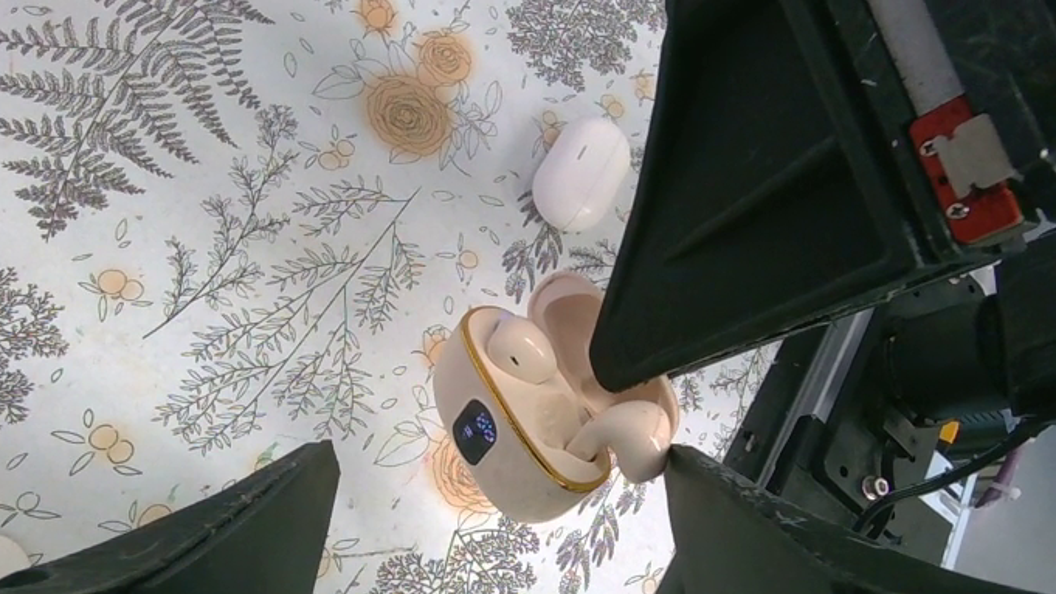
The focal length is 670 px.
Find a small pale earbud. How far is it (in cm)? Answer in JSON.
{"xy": [628, 430], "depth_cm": 14.7}
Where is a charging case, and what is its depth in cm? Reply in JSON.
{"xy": [515, 419], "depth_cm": 15.0}
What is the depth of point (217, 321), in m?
0.270
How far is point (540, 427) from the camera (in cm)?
15.1
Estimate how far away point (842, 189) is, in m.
0.111
